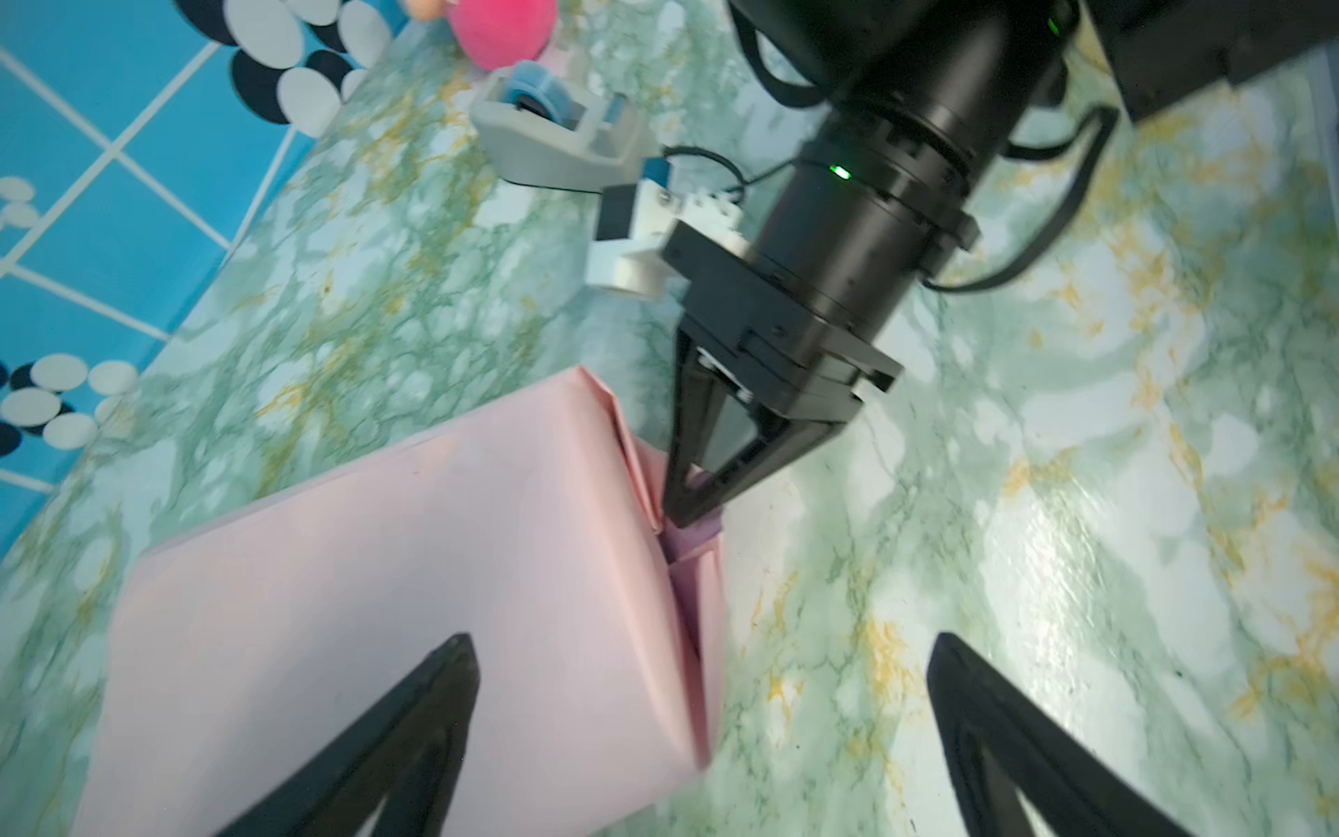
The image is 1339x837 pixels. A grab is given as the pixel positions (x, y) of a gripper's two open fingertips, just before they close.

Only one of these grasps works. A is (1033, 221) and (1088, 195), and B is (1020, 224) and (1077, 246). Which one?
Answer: B

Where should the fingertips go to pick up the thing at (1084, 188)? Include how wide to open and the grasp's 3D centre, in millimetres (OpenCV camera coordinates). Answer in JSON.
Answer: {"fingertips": [[1029, 195], [1093, 221]], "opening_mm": 33, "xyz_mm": [194, -90, 250]}

